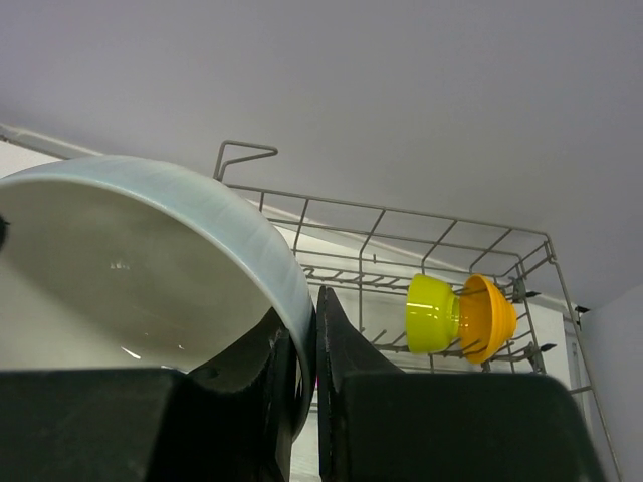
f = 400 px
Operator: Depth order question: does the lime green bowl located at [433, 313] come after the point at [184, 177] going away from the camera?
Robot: Yes.
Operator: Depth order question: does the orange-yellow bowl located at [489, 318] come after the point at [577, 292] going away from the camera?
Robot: No.
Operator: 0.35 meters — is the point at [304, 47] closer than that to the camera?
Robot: No.
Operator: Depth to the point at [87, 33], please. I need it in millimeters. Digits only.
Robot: 499
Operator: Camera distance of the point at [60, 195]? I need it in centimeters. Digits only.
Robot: 12.6
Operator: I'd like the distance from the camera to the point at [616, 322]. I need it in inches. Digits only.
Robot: 26.1
